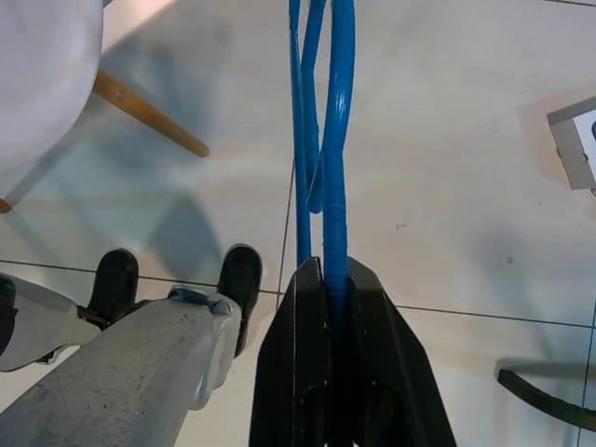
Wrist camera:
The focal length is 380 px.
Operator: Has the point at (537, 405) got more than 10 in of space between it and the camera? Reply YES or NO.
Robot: YES.
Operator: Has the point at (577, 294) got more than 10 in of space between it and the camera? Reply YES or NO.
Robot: YES.
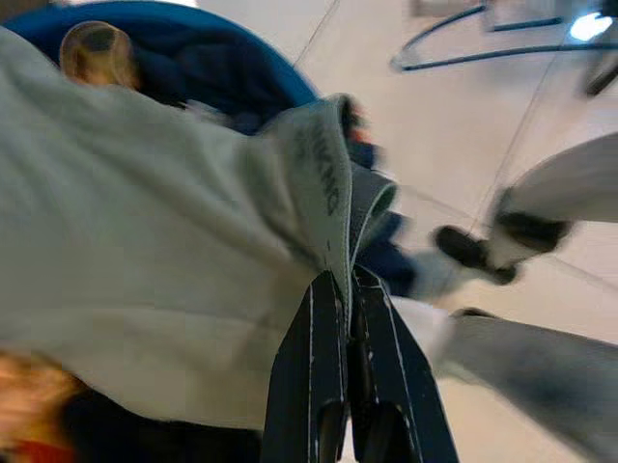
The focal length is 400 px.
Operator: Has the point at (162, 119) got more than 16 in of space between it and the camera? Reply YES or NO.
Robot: NO.
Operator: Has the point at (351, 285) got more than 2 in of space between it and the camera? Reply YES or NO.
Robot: YES.
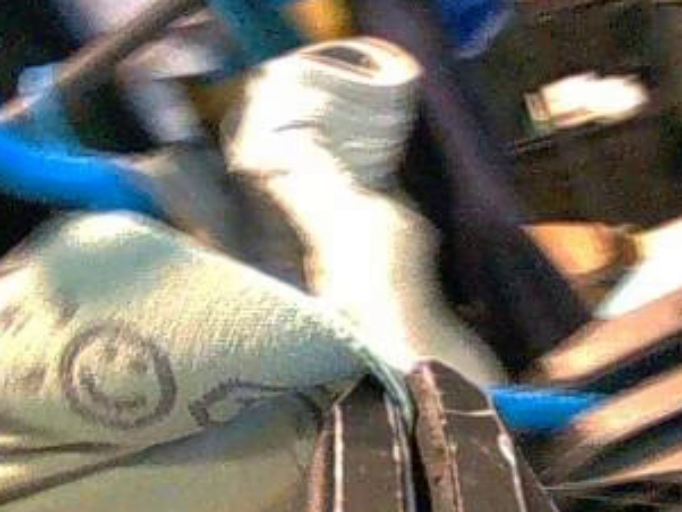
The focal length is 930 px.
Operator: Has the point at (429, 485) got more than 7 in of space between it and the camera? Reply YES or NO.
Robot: NO.
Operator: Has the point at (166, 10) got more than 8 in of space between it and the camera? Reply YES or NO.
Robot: YES.
